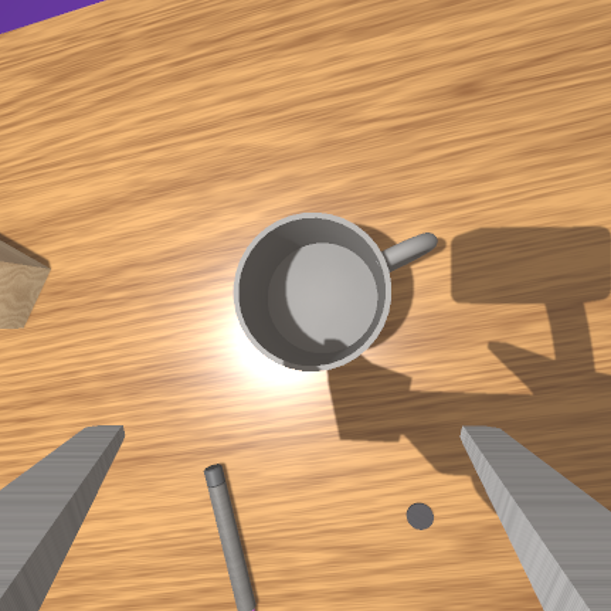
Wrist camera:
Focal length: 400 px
- At what distance from the camera does the marker located at x=231, y=543 appear? Answer in m.
- 0.286 m.
- The coin located at x=420, y=516 — depth? Answer in m.
- 0.281 m.
- Camera-to-spot at x=600, y=209 range? Answer in m.
- 0.275 m.
- Depth of the spot at x=492, y=559 from the viewer? Answer in m.
- 0.277 m.
- Say the depth of the spot at x=501, y=247. Answer in m.
- 0.282 m.
- Please tell me the depth of the spot at x=175, y=566 as seen from the camera. Answer in m.
- 0.305 m.
- Say the depth of the mug located at x=318, y=289. Answer in m.
- 0.293 m.
